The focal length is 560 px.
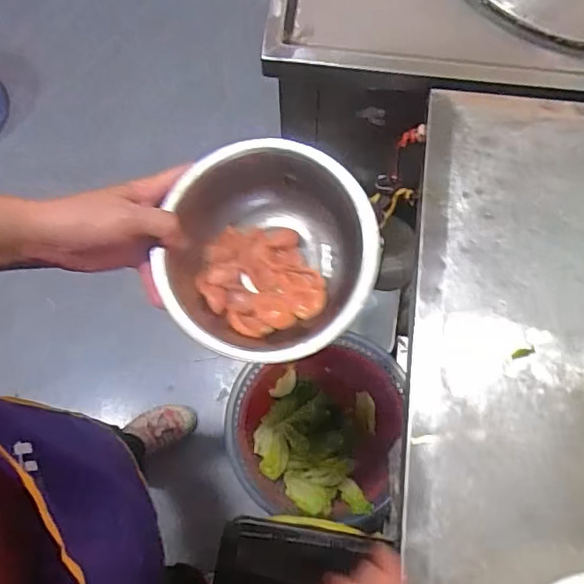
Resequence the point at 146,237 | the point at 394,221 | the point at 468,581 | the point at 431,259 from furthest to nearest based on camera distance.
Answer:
the point at 394,221 → the point at 431,259 → the point at 468,581 → the point at 146,237

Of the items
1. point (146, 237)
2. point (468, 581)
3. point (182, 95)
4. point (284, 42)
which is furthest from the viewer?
point (182, 95)

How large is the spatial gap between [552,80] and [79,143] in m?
1.442

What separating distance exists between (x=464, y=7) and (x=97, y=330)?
103.0cm

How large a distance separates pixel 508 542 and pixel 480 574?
35 mm

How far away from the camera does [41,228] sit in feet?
1.324

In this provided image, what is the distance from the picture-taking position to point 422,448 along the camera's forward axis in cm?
50.3

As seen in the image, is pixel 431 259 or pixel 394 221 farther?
pixel 394 221

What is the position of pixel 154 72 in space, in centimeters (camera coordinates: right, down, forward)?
(-43.1, -69.1, 177.0)

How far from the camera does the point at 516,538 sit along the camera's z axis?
0.475 meters

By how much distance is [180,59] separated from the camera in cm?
176.7

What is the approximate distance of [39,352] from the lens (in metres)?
1.325

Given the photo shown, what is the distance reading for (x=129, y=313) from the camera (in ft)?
4.328

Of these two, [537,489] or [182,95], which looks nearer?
[537,489]

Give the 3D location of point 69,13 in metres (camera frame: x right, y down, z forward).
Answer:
(-0.673, -0.841, 1.701)

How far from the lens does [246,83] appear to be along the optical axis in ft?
5.537

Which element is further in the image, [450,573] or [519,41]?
[519,41]

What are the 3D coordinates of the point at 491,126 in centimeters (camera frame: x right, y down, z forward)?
(20.2, -16.8, 57.2)

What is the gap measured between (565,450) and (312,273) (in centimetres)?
26.9

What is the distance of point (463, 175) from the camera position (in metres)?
0.559

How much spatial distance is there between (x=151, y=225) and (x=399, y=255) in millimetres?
643

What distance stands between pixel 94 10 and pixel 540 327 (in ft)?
5.610

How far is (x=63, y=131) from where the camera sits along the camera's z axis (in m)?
1.686
